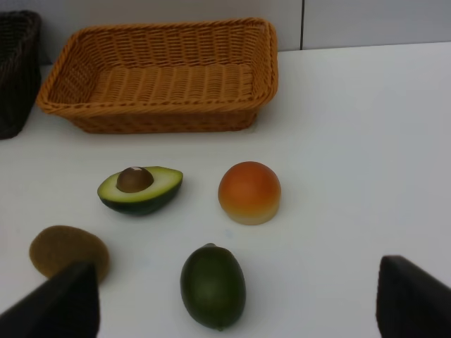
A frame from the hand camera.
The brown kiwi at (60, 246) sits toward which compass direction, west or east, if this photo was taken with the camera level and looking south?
East
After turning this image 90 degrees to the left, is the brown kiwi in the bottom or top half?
Bottom
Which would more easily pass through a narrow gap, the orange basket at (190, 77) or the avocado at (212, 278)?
The avocado
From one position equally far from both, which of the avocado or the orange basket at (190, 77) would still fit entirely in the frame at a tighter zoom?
The avocado
